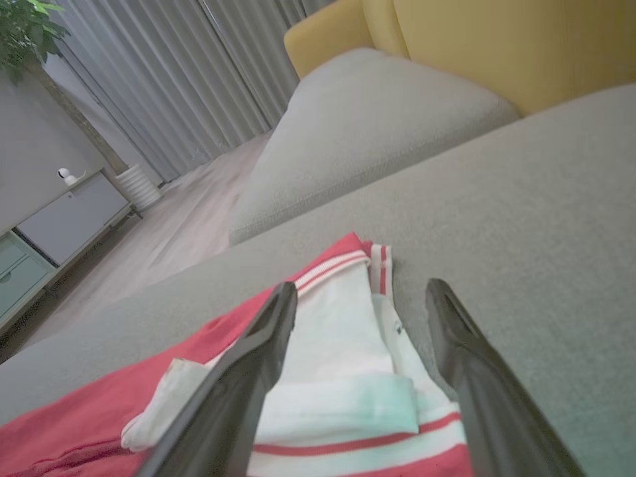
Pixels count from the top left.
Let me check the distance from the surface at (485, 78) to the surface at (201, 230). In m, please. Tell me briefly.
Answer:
It's about 1.64 m.
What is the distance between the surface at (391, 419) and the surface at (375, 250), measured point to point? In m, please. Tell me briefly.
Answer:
0.11 m or so.
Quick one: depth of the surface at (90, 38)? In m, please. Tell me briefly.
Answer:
Looks like 3.30 m.
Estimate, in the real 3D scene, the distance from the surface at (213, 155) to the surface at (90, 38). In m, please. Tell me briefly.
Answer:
roughly 1.42 m
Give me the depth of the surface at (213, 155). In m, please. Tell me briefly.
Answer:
About 3.83 m from the camera.
